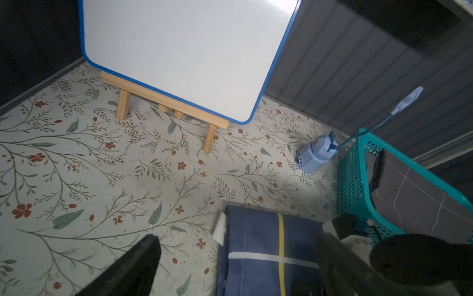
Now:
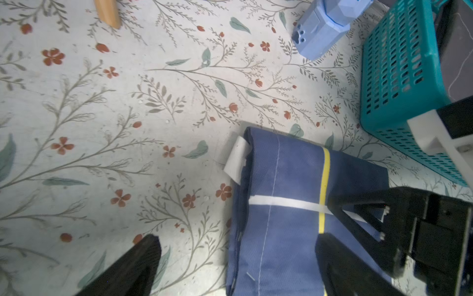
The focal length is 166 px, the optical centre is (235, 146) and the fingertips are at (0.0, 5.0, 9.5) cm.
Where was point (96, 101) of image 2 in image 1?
[196, 188]
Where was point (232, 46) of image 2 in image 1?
[261, 163]
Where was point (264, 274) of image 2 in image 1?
out of view
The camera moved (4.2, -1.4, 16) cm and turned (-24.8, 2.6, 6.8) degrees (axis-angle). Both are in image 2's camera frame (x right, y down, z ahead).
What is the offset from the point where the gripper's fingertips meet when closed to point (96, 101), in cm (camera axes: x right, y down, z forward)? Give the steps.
Match in image 1: (196, 188)
Lens distortion: small
Corrected for the turn = (196, 188) rotated by (24.8, -2.6, -6.8) degrees = (190, 120)
Parallax in x = 190 − 96 = 94 px
Pixels from centre = 190 − 235 = -45 px
Depth = (focal length × move right − pixels from centre × move ahead) ÷ parallax = (166 × 4.2 − (-45) × 16) ÷ 94 = (697.2 − (-720)) ÷ 94 = 1417.2 ÷ 94 = 15.1 cm
Right of the camera ≈ -12.7 cm
Down from the camera ≈ -3.9 cm
Offset = (right, down, depth) − fingertips = (-12.7, -3.9, 15.1) − (0.0, 5.0, 9.5) = (-12.7, -8.9, 5.6) cm
Between the fingers? no
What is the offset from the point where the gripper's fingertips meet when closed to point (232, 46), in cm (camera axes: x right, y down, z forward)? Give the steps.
Match in image 1: (261, 163)
Lens distortion: small, but non-square pixels can throw off triangulation
Depth ≈ 22.2 cm
Right of the camera ≈ -0.4 cm
Down from the camera ≈ -12.5 cm
Offset = (right, down, depth) − fingertips = (-0.4, -12.5, 22.2) − (0.0, 5.0, 9.5) = (-0.4, -17.5, 12.7) cm
Between the fingers? no
